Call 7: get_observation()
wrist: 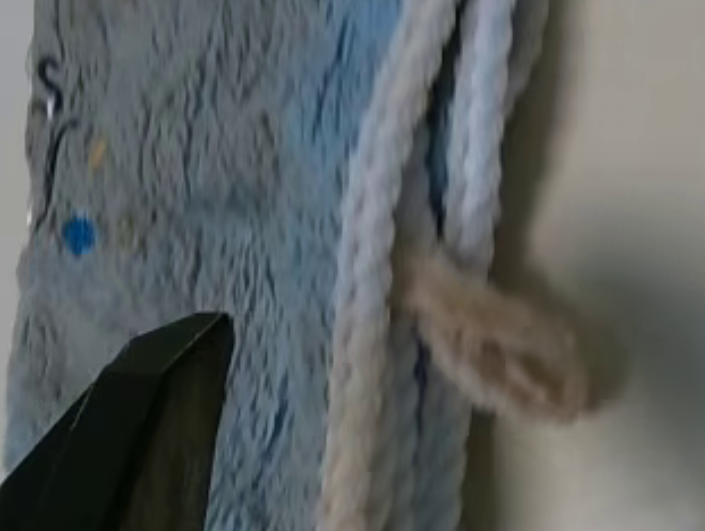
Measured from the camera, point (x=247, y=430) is 17 cm away.
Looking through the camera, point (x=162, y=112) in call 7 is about 19 cm away.
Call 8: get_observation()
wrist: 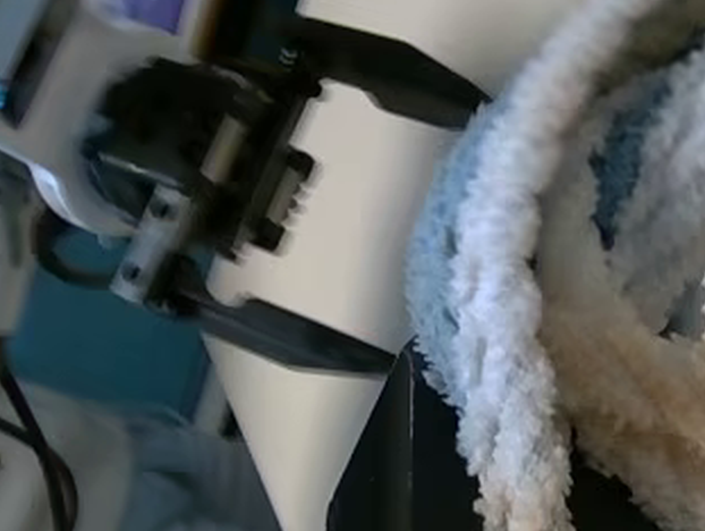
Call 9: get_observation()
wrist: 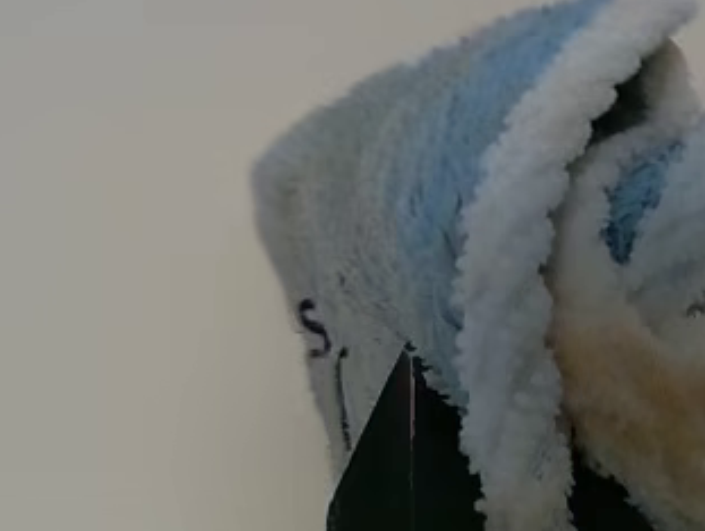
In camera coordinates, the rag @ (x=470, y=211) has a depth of 9 cm.
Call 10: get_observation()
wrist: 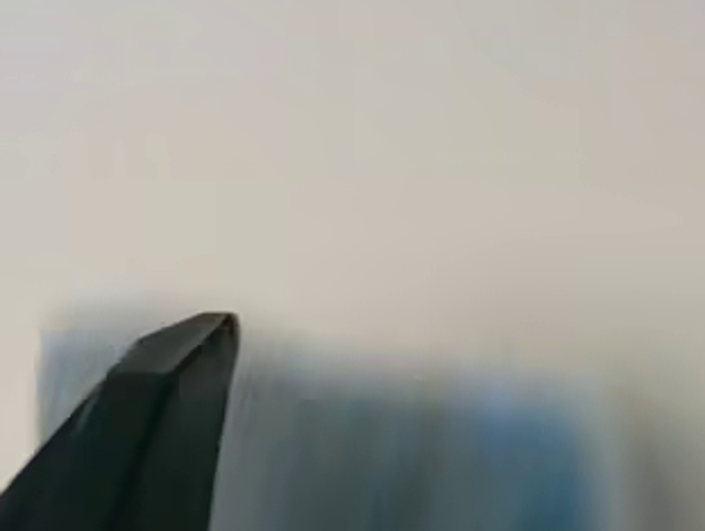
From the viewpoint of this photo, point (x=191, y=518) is 10 cm away.
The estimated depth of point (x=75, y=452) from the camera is 8 cm.
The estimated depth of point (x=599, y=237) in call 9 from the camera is 9 cm.
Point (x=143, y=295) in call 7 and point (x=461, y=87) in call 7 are 9 cm apart.
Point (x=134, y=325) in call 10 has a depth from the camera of 20 cm.
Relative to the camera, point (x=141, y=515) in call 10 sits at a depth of 8 cm.
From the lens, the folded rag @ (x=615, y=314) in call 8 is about 9 cm away.
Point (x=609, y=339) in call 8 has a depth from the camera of 9 cm.
